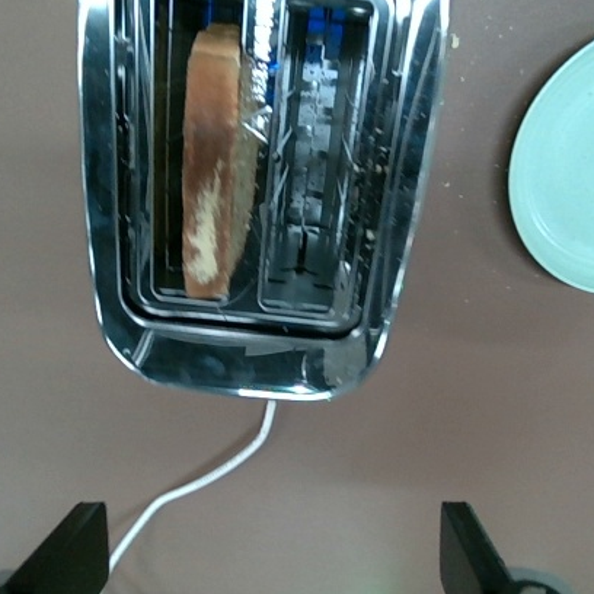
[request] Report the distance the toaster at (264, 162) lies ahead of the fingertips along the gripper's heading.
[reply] about 9.9 centimeters
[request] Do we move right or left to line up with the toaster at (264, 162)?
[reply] left
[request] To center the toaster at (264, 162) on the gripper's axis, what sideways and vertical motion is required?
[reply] left by 1.1 centimeters; up by 11.6 centimeters
